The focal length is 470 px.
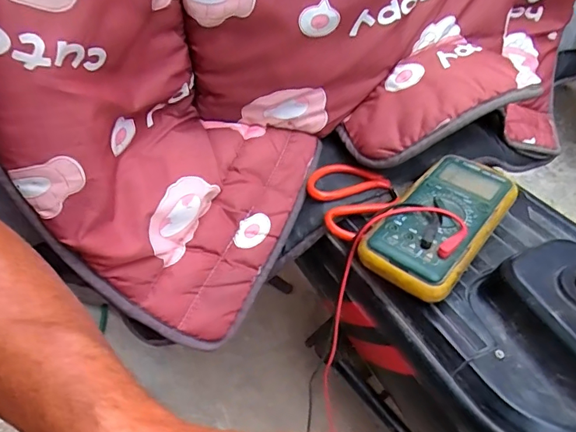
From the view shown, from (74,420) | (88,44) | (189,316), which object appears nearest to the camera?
(74,420)

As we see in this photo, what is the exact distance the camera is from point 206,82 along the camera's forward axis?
0.490m

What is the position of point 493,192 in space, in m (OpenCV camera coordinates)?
(0.215, -0.024, 0.489)

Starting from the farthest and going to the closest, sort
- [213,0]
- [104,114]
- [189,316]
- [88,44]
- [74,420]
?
[189,316]
[213,0]
[104,114]
[88,44]
[74,420]

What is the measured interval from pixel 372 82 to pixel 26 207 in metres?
0.376

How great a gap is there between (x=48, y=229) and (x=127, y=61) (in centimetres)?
15.3

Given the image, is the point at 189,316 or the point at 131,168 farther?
the point at 189,316

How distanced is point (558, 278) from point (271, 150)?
1.031 ft

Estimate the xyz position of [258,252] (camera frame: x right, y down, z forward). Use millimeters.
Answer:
(-32, 40, 514)

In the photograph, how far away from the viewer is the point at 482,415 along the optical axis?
368 mm

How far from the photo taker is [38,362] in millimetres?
195

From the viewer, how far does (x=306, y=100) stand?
52.4 cm

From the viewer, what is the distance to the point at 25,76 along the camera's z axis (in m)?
0.312

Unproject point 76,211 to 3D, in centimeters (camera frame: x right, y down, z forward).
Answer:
(-17.2, -0.4, 37.9)

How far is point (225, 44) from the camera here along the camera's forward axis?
0.451 metres

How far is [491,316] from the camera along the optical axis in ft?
1.395

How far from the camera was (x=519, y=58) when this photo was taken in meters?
0.736

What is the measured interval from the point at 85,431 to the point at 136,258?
26.7 cm

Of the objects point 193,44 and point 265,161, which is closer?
point 193,44

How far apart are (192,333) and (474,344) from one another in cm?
27.6

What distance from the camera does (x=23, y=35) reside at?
29.4 cm

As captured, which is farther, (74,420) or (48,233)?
(48,233)

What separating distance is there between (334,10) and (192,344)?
1.209ft
